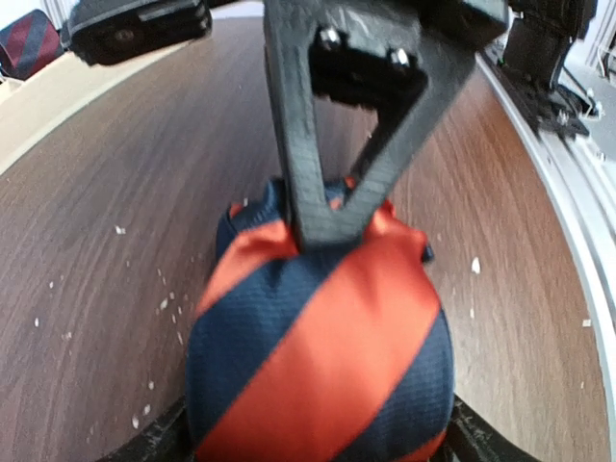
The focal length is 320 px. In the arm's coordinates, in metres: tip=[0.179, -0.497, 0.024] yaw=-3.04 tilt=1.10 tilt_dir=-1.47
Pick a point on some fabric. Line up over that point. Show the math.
Fabric: pixel (320, 361)
Going straight down, the gripper lands at: (319, 408)
Gap right in the picture ≈ 0.000 m
Gap up in the picture ≈ 0.001 m
Picture right, in the arm's axes = (cos(yaw), sin(yaw)) = (cos(-3.04), sin(-3.04)) = (-0.995, -0.101)
Picture up, in the arm's axes = (-sin(yaw), cos(yaw)) = (0.101, -0.995)
Move = gap right × picture right + gap up × picture up = 0.000 × (-0.995, -0.101) + 0.001 × (0.101, -0.995) = (0.000, -0.001) m
Target = tip + move = (0.179, -0.497) + (0.000, -0.001) = (0.179, -0.498) m
Distance to move = √(0.000² + (-0.001)²) = 0.001 m
Lined up before the move (within 0.02 m)? 0.001 < 0.02, so yes
